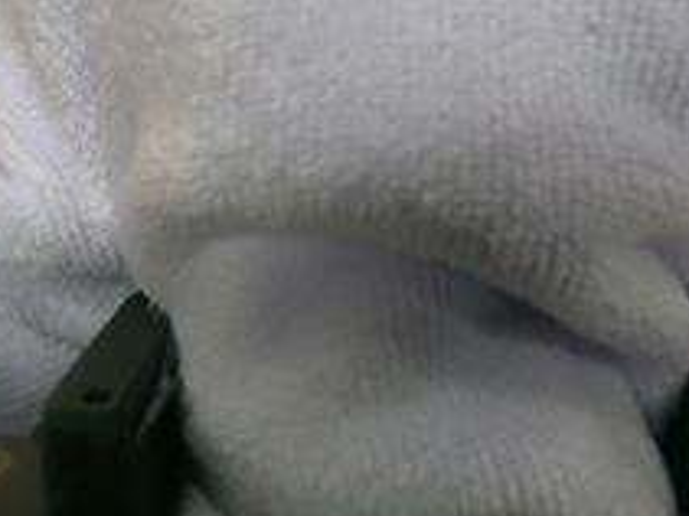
How far into the scene is the spot at (357, 468), counting from the camera? Give it in cm. Just the number.
=> 6.5
Using depth, how far is the spot at (667, 27) from the spot at (243, 177)? Give it in cm. Just the number.
=> 3.9
Please report the distance between the lens and the spot at (602, 435). Give it in cm. Just the number.
=> 6.8
How far into the scene is the spot at (318, 253), counting from the camera? Give it in cm. Just the number.
=> 6.8
